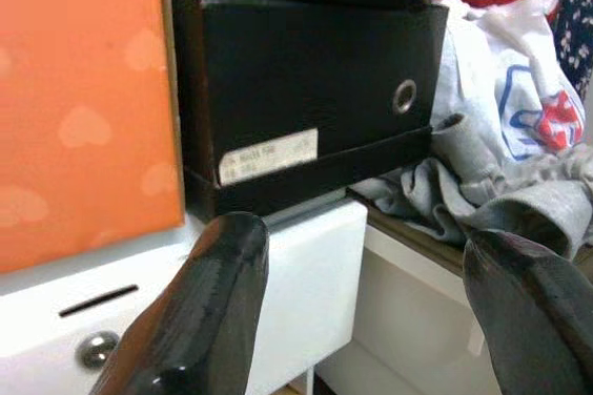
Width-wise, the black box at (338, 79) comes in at five inches.
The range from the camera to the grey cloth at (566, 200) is twelve inches.
